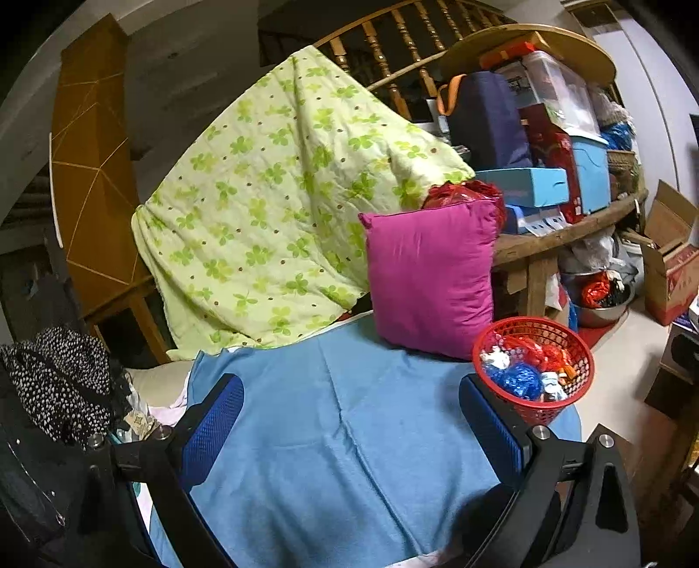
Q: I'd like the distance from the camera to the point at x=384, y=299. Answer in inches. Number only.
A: 26.6
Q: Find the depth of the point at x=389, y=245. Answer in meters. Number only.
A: 0.630
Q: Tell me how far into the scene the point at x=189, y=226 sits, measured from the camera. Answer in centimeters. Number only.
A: 103.5
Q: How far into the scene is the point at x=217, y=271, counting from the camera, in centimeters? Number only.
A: 108.2
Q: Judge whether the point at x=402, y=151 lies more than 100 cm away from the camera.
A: no
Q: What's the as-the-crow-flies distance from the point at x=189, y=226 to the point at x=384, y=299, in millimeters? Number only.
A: 953
